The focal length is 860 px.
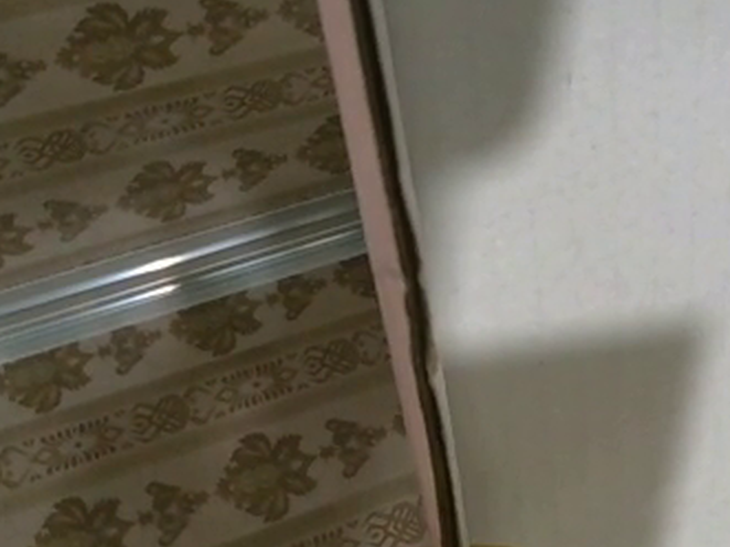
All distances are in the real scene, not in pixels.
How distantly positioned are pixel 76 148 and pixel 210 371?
19.6 cm

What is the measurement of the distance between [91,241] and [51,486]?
0.180 metres

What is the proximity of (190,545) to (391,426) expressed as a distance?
6.48 inches

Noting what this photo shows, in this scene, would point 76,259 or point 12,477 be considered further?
point 76,259

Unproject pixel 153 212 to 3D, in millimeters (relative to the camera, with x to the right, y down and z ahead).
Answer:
(-159, -46, 671)

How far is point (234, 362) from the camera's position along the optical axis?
68.6 centimetres

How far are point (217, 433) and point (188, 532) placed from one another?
7.5 cm

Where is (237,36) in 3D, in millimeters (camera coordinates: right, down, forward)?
(-80, -151, 559)

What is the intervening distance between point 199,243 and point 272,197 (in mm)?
68

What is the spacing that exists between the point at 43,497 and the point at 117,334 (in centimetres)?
13.4

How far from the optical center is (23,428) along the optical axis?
65.9 cm

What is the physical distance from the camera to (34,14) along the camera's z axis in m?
0.499

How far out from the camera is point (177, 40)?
0.546 metres

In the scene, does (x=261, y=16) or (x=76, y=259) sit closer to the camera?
(x=261, y=16)

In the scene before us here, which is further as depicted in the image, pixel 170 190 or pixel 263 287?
pixel 263 287

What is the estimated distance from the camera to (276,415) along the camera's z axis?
2.173 feet

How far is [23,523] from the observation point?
0.624m

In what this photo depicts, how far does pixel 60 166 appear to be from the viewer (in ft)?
1.972

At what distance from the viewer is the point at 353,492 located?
630 millimetres

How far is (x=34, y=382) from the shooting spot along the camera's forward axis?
679mm

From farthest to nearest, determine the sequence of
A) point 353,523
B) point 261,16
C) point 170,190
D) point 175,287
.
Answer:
point 175,287, point 170,190, point 353,523, point 261,16

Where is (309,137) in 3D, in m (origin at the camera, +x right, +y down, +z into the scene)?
(-0.041, -0.103, 0.661)

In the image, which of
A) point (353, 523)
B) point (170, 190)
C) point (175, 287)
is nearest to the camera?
point (353, 523)
